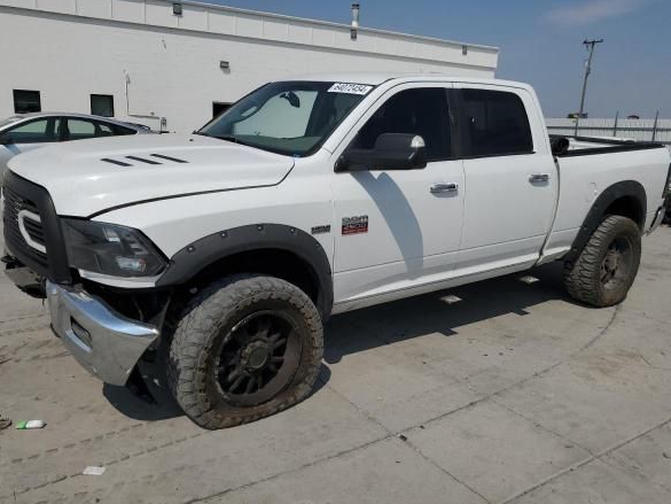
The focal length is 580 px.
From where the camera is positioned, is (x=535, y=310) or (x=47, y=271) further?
(x=535, y=310)

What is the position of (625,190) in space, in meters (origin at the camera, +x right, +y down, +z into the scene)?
(2.67, -0.57, 5.39)

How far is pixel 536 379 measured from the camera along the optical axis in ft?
13.3

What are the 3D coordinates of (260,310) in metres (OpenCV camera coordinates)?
(-0.40, 0.31, 3.14)

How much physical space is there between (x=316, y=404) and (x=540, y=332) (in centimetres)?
233

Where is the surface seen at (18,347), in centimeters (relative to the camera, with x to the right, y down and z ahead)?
(-221, 67, 407)

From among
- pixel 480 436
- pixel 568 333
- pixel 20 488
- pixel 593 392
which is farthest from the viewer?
pixel 568 333

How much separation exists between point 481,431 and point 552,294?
3.07 m

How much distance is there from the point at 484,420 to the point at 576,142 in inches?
170

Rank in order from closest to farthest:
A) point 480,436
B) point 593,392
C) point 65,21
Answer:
point 480,436 → point 593,392 → point 65,21

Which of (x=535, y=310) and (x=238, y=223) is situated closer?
(x=238, y=223)

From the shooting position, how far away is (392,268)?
3.84 meters

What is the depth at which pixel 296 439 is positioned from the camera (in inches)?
125

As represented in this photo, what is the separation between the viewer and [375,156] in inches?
132

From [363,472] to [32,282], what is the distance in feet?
6.99

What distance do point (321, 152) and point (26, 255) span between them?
5.69 feet

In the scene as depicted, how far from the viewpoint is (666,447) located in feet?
10.7

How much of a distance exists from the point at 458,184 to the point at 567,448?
1.81 m

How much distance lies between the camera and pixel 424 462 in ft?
9.93

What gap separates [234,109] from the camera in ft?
14.9

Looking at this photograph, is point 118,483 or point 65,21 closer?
point 118,483

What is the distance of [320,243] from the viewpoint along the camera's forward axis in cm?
337

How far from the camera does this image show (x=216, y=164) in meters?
3.15
